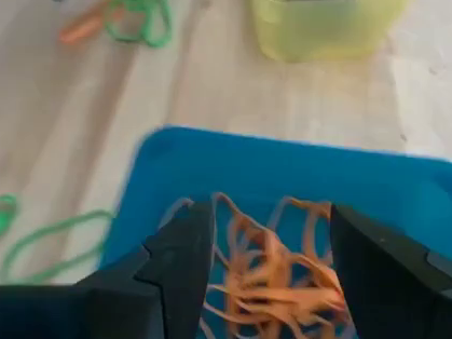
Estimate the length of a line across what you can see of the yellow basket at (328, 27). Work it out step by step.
Real size ≈ 12.2 cm
Opposite edges: (252, 10), (402, 10)
Apparent size = 402 - 252 = 150 px
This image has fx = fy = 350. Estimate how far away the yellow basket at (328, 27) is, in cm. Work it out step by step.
Depth = focal length × real size / apparent size = 350 × 12.2 / 150 = 28.5 cm
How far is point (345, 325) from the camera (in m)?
0.201
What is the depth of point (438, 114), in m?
0.289
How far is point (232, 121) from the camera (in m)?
0.286
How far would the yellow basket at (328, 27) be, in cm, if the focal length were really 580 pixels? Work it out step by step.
Depth = focal length × real size / apparent size = 580 × 12.2 / 150 = 47.2 cm
